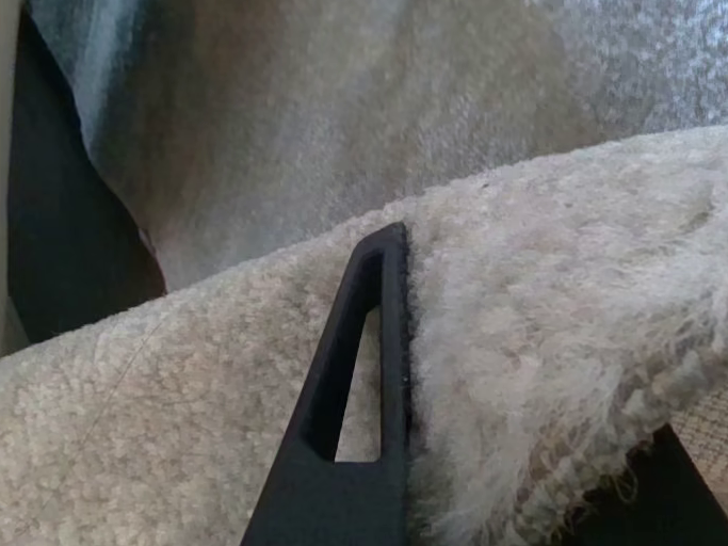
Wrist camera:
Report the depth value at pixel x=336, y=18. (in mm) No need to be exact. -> Roughly 357 mm.
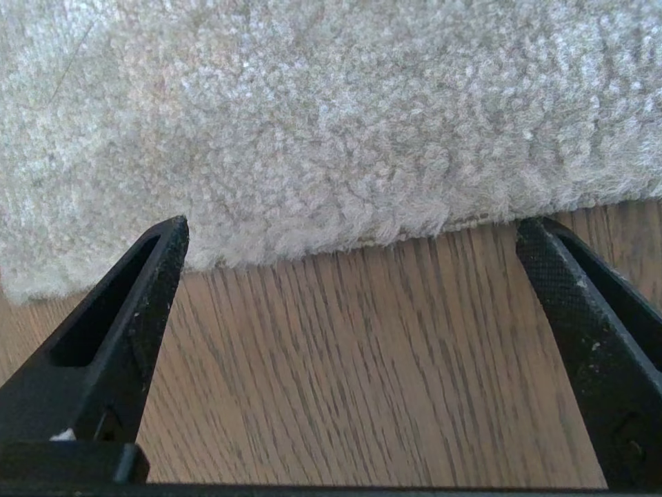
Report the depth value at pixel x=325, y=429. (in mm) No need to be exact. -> Roughly 177 mm.
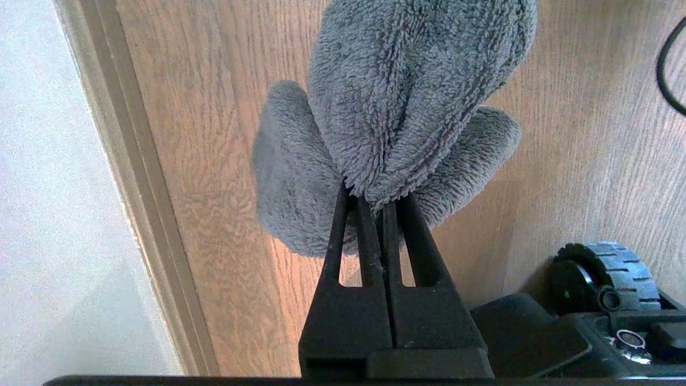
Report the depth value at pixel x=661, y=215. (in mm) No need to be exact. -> Roughly 490 mm.
